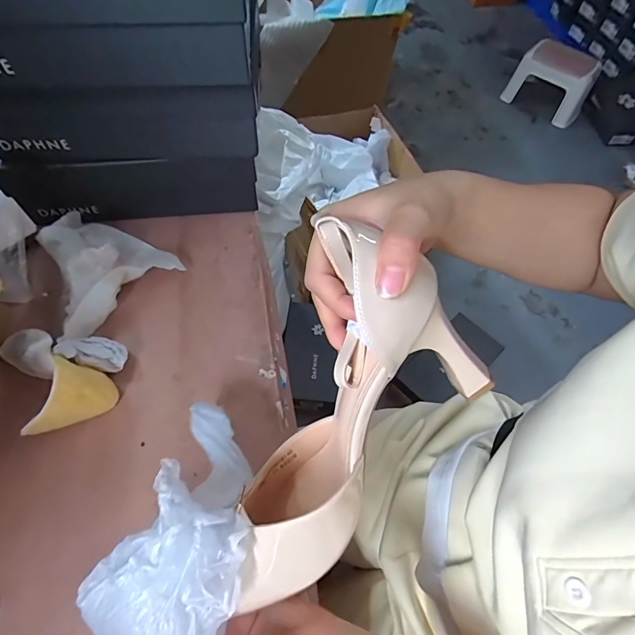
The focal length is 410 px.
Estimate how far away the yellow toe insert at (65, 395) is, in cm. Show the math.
Edge pixels: (58, 356), (23, 435)
Real size ≈ 8.5 cm
Size in pixels = √((58 − 23)² + (435 − 356)²) = 86 px
Distance = focal length × real size ÷ size in pixels = 410 × 8.5 ÷ 86 = 40.5 cm
